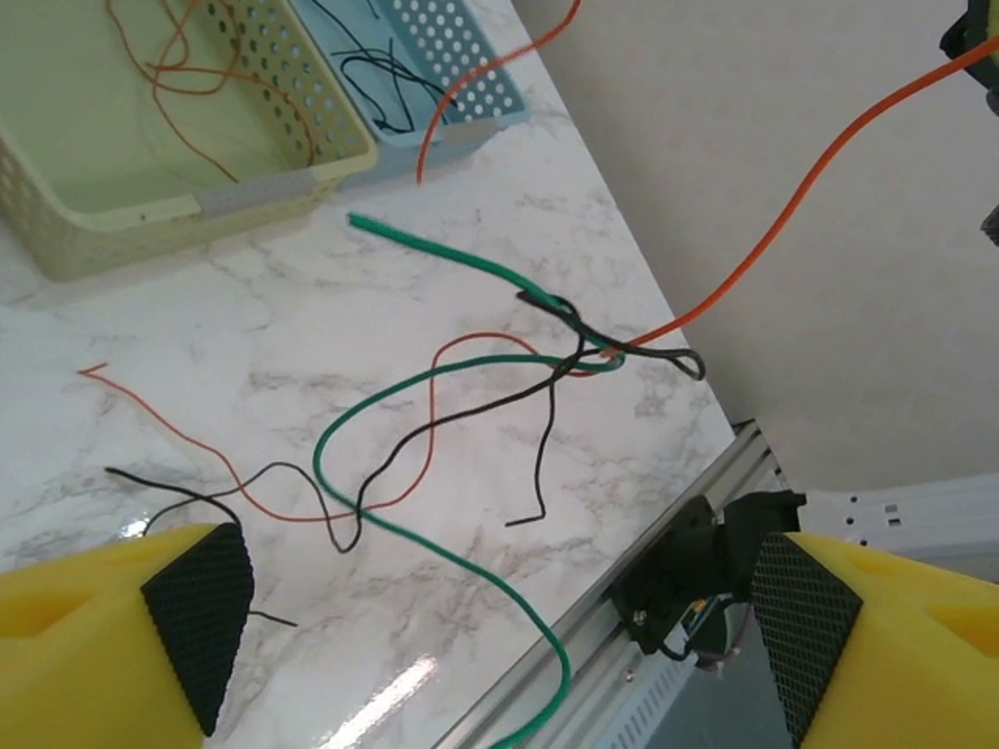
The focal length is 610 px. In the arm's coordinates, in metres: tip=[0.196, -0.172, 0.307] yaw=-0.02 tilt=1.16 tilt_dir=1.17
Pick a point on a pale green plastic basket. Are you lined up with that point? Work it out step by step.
Pale green plastic basket: at (102, 188)
Going straight down, the gripper lands at: (117, 655)
Gap right in the image ≈ -0.084 m
Gap up in the image ≈ 0.256 m
Image right, in the arm's axes = (cos(yaw), sin(yaw)) = (cos(-0.02), sin(-0.02)) = (1.000, -0.020)
Image up, in the arm's axes = (-sin(yaw), cos(yaw)) = (0.020, 1.000)
Move = gap right × image right + gap up × image up = -0.084 × (1.000, -0.020) + 0.256 × (0.020, 1.000) = (-0.079, 0.258) m
Goal = tip + move = (0.196, -0.172) + (-0.079, 0.258) = (0.117, 0.086) m
Length of the move = √((-0.079)² + 0.258²) = 0.270 m
Lined up (within 0.02 m)? 0.270 ≥ 0.02, so no
